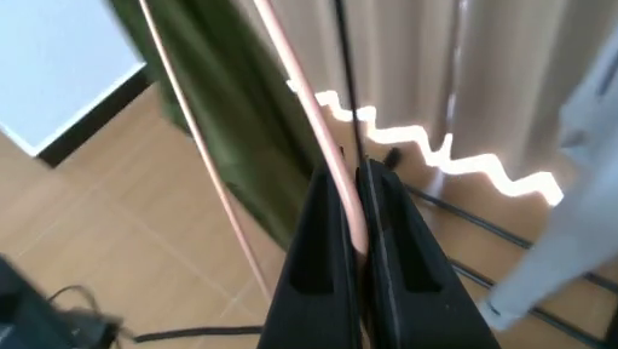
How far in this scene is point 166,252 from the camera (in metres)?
1.306

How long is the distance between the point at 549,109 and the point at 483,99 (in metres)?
0.167

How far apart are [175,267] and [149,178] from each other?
0.399m

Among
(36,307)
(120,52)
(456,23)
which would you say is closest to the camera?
(36,307)

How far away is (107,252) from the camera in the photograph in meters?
1.367

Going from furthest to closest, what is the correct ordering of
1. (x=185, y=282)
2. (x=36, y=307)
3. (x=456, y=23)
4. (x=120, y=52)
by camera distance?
(x=120, y=52) > (x=185, y=282) > (x=456, y=23) > (x=36, y=307)

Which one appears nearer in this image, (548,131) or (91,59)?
(548,131)

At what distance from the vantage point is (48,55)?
1.535 metres

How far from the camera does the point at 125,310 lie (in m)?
1.233

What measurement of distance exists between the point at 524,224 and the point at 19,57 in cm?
179.6

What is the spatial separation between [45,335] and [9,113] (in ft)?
4.726

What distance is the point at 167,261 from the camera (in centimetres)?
128.7

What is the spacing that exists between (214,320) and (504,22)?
3.489ft

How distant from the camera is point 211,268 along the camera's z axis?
123.3cm

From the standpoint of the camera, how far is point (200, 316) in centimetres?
115.8

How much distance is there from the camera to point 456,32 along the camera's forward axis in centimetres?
89.2

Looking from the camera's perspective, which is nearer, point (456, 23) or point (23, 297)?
point (23, 297)

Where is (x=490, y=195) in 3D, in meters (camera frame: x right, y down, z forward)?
(0.543, 0.063, 1.147)

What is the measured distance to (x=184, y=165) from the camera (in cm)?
148.0

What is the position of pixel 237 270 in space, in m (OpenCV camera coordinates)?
(-0.218, 0.296, 1.207)

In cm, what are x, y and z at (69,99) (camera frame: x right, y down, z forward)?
(-98.9, -30.7, 165.7)

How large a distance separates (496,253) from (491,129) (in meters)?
0.354

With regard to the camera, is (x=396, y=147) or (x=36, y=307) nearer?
(x=36, y=307)
